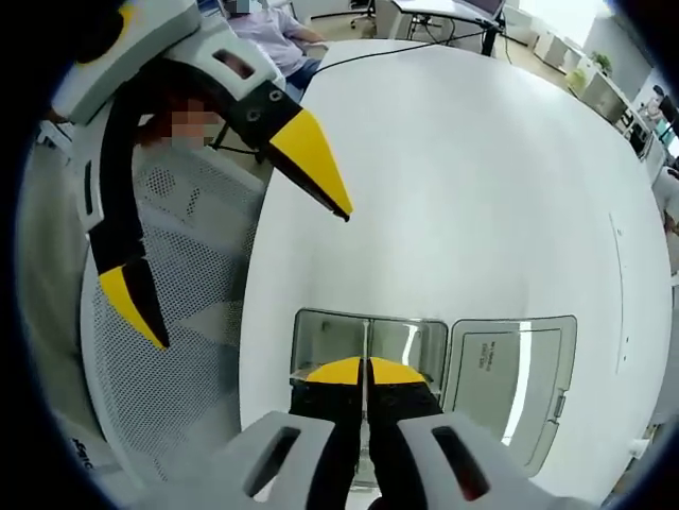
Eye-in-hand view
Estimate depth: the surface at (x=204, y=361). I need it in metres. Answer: From the viewpoint of this photo, the surface at (x=204, y=361) is 0.19 metres away.
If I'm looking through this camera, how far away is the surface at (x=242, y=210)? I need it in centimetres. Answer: The estimated depth of the surface at (x=242, y=210) from the camera is 23 centimetres.
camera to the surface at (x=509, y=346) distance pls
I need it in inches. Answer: Seen from the camera, the surface at (x=509, y=346) lies at a depth of 5 inches.
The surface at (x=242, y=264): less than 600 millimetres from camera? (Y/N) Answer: Y
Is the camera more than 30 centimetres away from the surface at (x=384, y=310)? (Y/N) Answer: N
